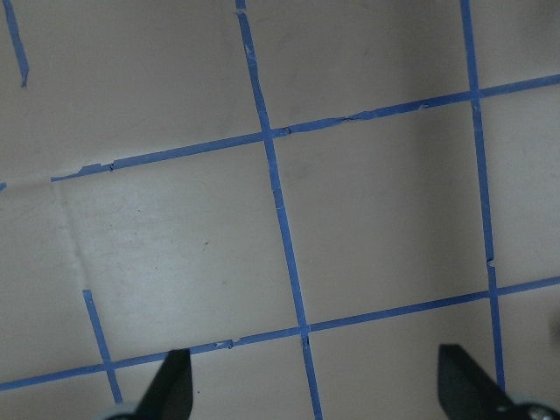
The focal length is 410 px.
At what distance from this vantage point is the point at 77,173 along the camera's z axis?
18.14 inches

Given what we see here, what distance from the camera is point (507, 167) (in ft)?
1.549

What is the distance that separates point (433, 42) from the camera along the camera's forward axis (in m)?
0.445

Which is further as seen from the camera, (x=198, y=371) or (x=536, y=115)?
(x=198, y=371)

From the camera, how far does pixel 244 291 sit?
49.2cm

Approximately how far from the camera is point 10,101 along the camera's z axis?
1.459 feet

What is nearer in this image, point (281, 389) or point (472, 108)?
point (472, 108)

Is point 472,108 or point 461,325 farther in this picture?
point 461,325

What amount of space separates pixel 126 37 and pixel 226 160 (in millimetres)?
168

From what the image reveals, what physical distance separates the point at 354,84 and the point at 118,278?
0.355 meters

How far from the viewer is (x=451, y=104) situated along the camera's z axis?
45.8 centimetres

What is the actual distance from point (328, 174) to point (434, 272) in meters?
0.177

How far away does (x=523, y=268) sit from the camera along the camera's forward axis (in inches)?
19.51

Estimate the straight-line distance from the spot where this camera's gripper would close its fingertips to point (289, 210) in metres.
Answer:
0.320

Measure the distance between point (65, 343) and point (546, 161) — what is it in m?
0.615

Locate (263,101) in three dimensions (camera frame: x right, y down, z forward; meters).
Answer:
(-0.020, -0.121, 0.452)

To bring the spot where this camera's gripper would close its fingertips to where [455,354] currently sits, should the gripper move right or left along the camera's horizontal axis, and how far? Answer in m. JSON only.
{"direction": "right", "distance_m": 0.045}

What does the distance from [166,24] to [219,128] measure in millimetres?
121

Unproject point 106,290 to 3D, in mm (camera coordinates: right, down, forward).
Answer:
(-210, 97, 487)

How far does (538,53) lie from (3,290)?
26.57 inches

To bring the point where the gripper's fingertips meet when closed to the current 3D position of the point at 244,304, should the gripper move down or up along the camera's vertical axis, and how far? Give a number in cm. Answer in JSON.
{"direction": "down", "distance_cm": 5.8}

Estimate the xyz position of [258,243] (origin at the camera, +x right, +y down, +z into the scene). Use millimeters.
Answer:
(-28, 40, 481)

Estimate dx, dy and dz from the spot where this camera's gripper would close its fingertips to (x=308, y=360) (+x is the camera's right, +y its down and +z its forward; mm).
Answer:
(22, 131, 350)

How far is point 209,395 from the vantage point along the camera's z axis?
0.516 metres

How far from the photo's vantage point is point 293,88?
1.476 ft
